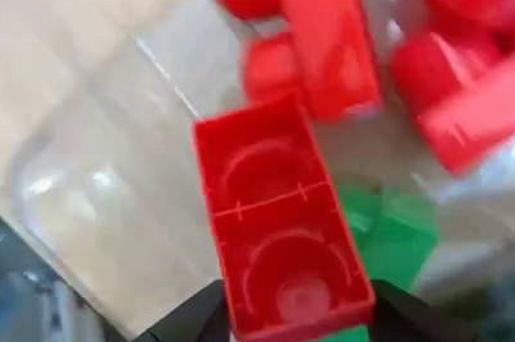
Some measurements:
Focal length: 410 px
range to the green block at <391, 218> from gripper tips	4.1 centimeters
